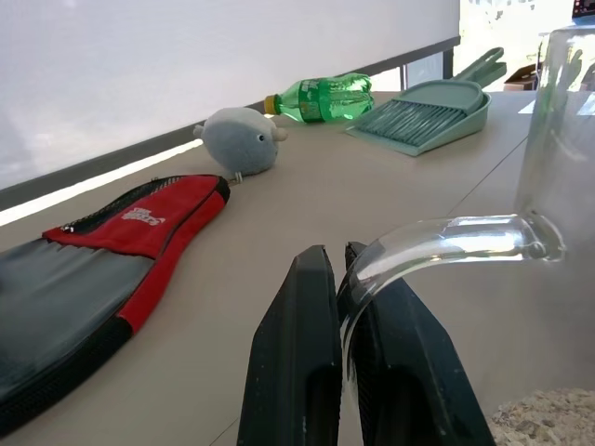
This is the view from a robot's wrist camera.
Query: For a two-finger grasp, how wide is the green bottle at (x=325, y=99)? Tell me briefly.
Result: Somewhere near 2.3 inches.
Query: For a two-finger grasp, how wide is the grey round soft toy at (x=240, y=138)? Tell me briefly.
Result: Somewhere near 3.2 inches.
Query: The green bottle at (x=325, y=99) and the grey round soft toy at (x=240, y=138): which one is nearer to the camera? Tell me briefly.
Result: Looks like the grey round soft toy.
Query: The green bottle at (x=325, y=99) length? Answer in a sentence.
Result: That's around 6.4 inches.
